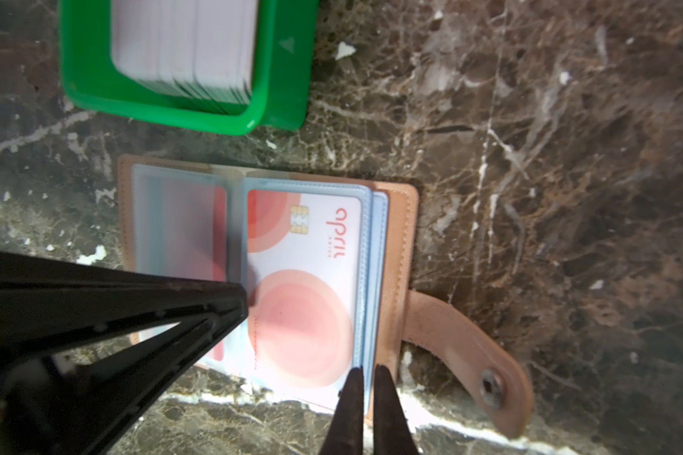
### Is the green tray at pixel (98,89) on the gripper's right or left side?
left

### How far sideways must you move the gripper to be aligned with the red-orange circle at pixel (301,329) (cm)?
left by 3.0 centimeters

### In 3D, how far are the fingertips from the tan card holder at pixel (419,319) (cm)?
about 3.1 centimeters

### How far away from the viewer does the green tray sit (cm)?
about 10.1 centimeters

### After going 1 centimeter forward, am I still short of the red-orange circle at pixel (301,329)? Reply YES or NO.
YES

